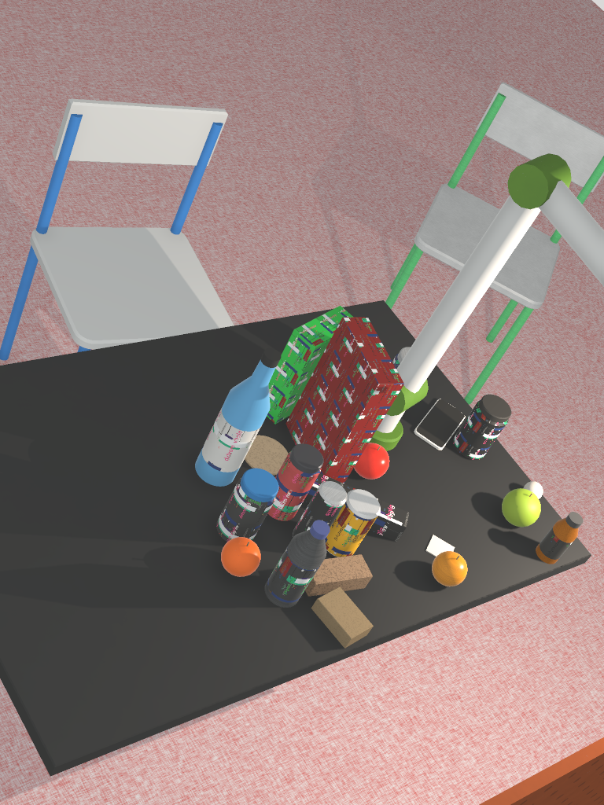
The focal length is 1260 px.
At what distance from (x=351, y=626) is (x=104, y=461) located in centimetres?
51.5

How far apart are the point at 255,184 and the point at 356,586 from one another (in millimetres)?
2616

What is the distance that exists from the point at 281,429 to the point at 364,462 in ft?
0.579

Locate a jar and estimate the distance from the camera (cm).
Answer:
(482, 427), 251.8 cm

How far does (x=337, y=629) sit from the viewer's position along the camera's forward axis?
211.9 cm

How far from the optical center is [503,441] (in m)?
4.069

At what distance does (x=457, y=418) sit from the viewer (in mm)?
2647

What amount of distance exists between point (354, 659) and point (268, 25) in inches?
126.21

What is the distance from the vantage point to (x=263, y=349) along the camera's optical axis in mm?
2582

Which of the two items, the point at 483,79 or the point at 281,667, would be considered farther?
the point at 483,79

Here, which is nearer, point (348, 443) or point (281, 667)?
point (281, 667)

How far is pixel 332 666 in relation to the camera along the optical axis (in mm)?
3183

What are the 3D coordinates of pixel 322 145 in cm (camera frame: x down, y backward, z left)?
(-100.0, -492.8, -8.1)

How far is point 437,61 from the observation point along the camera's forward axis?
19.135ft

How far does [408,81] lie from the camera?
558.4 centimetres

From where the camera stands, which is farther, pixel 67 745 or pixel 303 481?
pixel 303 481

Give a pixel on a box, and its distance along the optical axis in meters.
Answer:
[346,397], 2.260 meters

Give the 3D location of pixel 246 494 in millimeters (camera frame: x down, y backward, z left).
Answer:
(153, -2105, 92)

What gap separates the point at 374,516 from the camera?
2191 mm
